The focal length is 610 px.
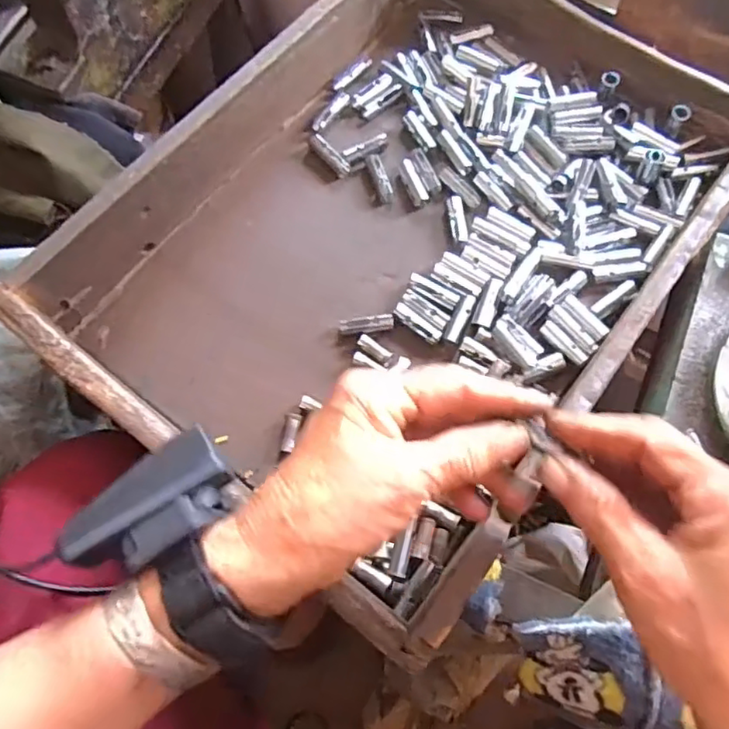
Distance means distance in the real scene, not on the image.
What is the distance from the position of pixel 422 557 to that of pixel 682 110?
36.6cm

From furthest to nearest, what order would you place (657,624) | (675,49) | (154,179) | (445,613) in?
(675,49) > (154,179) > (445,613) > (657,624)

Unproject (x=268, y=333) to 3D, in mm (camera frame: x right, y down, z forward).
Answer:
(-67, -23, 438)

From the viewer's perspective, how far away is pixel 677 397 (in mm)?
378

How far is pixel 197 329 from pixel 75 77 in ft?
0.902

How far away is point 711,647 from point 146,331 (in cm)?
37.6

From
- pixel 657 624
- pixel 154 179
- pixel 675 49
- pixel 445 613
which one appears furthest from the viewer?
pixel 675 49

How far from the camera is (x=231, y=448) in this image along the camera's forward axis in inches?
16.03

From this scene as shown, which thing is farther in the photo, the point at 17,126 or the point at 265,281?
the point at 17,126

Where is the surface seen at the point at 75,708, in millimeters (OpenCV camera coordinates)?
(-111, 132, 247)

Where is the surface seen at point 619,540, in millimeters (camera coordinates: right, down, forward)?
(104, 71, 243)

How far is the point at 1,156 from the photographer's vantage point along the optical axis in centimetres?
51.1

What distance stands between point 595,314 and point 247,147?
285 mm

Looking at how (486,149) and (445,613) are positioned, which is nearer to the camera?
(445,613)

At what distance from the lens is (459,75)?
475 mm

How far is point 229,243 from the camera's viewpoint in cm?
45.4

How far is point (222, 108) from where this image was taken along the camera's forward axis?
413 millimetres

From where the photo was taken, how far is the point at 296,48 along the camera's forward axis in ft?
1.426

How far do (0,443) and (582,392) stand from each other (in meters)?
0.403

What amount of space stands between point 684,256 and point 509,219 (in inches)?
4.84

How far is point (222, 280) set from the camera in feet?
1.467

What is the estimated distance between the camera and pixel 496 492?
0.922 ft

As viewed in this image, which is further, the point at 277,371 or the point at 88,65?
the point at 88,65
